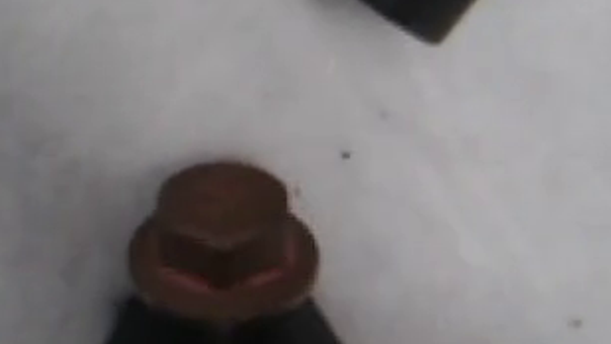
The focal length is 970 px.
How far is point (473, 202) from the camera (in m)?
0.119
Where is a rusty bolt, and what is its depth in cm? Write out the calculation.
Location: (222, 254)
Edge pixels: (224, 163), (224, 323)
Size in the image = 323 - 163 = 160 px
Real size ~ 1.4 cm
Depth = focal length * real size / size in the image = 970 * 1.4 / 160 = 8.5 cm
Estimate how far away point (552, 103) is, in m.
0.115
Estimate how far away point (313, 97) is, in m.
0.108
